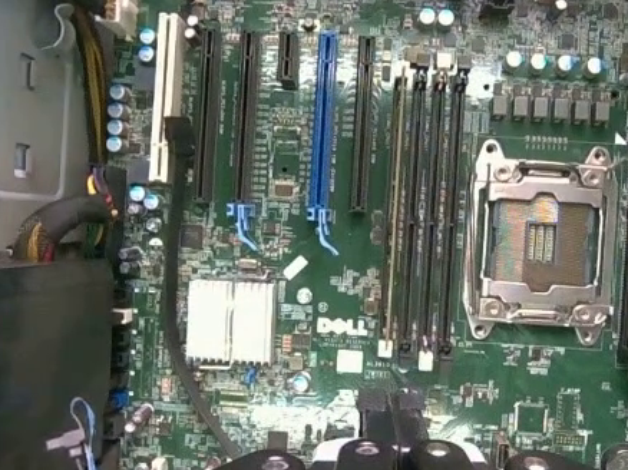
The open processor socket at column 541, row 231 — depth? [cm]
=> It's 28.4 cm away.
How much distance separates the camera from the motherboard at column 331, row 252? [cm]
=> It's 29.9 cm away.
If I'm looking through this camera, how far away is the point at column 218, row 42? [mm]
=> It's 301 mm away.
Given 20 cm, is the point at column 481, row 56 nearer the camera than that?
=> No
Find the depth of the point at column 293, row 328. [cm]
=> I'd estimate 30.2 cm.
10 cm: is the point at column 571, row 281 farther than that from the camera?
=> Yes
